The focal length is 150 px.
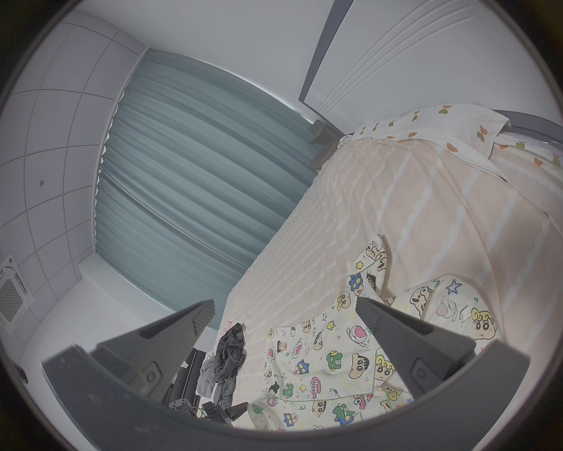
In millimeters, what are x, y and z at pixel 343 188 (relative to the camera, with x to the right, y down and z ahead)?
(214, -129, 496)

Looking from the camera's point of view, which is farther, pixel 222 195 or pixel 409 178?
pixel 222 195

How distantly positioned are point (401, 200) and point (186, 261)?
2.16 metres

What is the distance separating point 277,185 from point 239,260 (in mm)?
968

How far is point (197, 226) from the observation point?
1571mm

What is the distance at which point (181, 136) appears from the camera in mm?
1216

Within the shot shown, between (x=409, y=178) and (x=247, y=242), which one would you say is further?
(x=247, y=242)

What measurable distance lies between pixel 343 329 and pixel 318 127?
1309mm

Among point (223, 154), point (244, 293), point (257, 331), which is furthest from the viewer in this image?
point (223, 154)

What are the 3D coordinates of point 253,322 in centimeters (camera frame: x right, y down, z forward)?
(-15.0, 51.2, 71.8)

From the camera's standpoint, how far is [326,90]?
598 millimetres

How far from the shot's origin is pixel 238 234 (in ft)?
5.40

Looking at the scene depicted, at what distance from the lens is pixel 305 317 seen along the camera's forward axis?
42.4 cm

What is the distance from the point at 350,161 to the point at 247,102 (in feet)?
4.13

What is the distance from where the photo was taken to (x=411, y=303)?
0.574ft

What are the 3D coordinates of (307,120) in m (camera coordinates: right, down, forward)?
(0.242, -0.979, 1.239)

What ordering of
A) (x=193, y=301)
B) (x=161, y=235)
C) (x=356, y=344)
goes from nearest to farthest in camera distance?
(x=356, y=344)
(x=161, y=235)
(x=193, y=301)

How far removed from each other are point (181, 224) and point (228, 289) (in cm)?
105.3

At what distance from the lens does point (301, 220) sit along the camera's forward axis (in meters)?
0.93

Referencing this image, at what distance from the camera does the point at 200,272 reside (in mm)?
1816

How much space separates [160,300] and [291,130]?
10.272ft

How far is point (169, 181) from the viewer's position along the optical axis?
1372mm

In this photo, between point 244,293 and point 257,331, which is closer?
point 257,331
